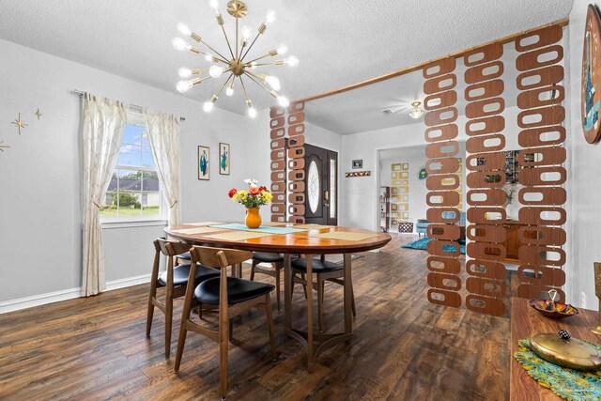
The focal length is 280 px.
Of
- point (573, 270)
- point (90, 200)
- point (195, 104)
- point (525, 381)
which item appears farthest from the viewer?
point (195, 104)

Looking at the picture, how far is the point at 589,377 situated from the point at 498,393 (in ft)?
3.66

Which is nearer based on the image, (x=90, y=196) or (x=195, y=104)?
(x=90, y=196)

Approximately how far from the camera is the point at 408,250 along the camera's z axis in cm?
603

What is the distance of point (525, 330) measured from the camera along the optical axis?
95cm

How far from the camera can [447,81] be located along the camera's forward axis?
9.80ft

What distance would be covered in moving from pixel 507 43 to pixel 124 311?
455 cm

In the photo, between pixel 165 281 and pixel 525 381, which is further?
pixel 165 281

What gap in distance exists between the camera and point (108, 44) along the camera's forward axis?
8.98 ft

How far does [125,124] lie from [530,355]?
4.06m

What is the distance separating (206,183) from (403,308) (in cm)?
321

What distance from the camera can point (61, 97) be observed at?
3.01m

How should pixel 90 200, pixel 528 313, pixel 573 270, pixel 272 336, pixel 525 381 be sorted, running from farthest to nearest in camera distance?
pixel 90 200 > pixel 573 270 > pixel 272 336 > pixel 528 313 > pixel 525 381

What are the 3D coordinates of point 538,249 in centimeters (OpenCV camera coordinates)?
(203, 42, 239)

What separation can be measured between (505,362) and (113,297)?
3582mm

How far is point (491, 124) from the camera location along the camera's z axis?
8.57ft

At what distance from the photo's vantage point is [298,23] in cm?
244

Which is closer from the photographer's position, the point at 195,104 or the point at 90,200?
the point at 90,200

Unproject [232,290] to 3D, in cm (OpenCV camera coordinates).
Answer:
(-43, 57, 177)

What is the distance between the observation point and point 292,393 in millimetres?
1529

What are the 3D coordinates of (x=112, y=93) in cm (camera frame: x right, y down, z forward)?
(-226, -128, 338)

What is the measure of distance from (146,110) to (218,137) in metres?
1.12

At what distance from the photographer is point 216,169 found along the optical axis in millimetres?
4461
